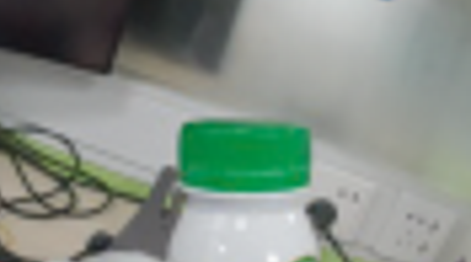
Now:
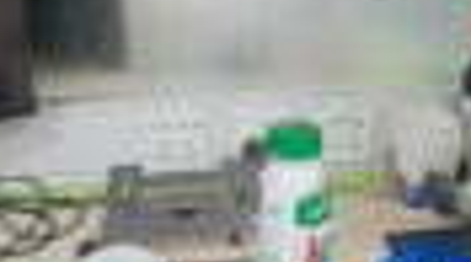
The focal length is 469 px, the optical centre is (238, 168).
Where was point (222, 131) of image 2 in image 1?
hidden
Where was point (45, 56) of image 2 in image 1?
[140, 23]
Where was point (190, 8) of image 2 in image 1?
[312, 38]
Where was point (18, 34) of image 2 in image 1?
out of view
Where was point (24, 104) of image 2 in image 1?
[98, 61]
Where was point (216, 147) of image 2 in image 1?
hidden
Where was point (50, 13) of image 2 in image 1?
out of view
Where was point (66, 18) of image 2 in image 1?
out of view
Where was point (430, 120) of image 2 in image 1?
out of view
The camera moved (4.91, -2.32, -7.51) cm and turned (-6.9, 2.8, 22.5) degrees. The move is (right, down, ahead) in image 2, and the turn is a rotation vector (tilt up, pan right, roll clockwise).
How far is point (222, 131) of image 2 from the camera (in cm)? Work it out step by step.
Same point in image 1: hidden, so can't triangulate
Depth by eye: about 62.7 cm
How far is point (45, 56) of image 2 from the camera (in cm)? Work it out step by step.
Same point in image 1: (140, 23)
Lens distortion: too large to triangulate
Depth by eye: about 60.7 cm
